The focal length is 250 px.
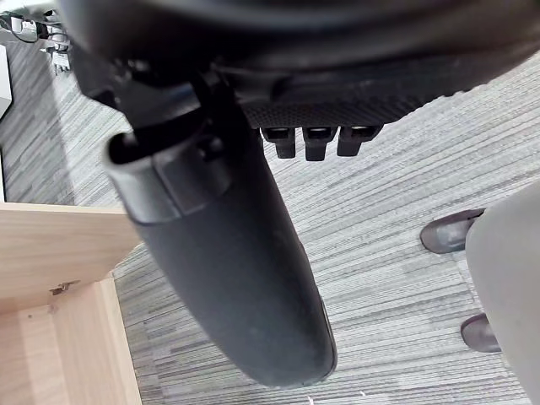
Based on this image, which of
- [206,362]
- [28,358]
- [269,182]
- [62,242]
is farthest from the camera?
[28,358]

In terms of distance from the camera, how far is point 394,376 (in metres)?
0.54

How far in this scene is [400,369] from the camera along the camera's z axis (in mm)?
532

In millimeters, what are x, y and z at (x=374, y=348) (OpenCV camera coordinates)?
(215, 315, 556)

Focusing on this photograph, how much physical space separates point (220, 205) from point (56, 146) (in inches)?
60.29

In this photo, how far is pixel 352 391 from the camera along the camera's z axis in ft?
1.89

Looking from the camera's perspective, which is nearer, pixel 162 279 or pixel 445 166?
pixel 445 166

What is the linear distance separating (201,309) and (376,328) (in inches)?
23.52

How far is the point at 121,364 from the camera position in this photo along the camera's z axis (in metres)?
0.89

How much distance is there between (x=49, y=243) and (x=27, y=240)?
0.174ft

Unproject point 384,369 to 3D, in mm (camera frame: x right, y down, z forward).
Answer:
(234, 353, 546)

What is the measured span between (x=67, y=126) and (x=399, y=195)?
1378 mm

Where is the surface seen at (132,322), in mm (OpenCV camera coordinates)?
(-519, 430, 925)

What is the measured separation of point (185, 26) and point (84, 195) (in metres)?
1.29

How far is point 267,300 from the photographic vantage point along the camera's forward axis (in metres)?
0.07

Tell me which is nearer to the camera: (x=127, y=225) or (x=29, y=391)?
(x=127, y=225)

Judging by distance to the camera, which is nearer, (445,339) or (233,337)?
(233,337)

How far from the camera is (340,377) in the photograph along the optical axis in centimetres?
58.9

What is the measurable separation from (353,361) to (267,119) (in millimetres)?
657

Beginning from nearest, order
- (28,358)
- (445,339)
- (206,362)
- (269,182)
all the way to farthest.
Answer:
(269,182) → (445,339) → (206,362) → (28,358)

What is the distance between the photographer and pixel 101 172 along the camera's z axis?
1.02 metres

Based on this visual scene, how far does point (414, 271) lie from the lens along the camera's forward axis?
523mm

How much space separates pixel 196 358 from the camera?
0.79m
